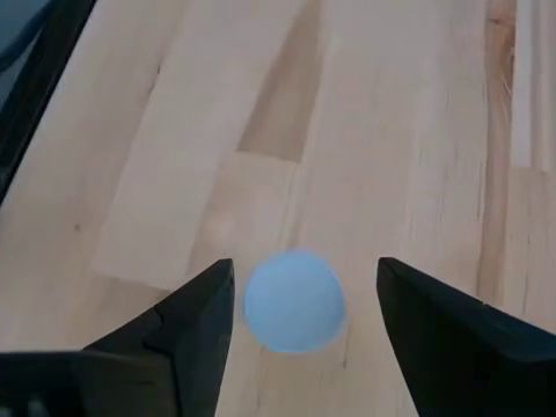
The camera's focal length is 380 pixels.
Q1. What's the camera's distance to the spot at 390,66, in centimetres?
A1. 19.0 cm

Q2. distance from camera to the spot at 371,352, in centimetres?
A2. 14.9 cm

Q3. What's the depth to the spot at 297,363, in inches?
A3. 5.8 in

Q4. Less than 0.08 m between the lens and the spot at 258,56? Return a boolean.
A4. false

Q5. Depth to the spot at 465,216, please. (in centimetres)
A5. 16.5 cm

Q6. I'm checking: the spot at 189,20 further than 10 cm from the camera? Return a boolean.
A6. true

